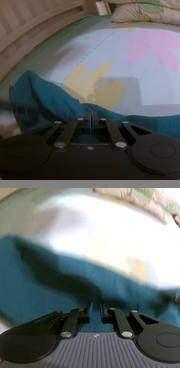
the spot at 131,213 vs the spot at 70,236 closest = spot at 70,236
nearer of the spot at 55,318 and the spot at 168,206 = spot at 55,318
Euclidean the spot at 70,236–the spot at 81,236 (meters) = 0.03
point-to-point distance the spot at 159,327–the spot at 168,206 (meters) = 0.75
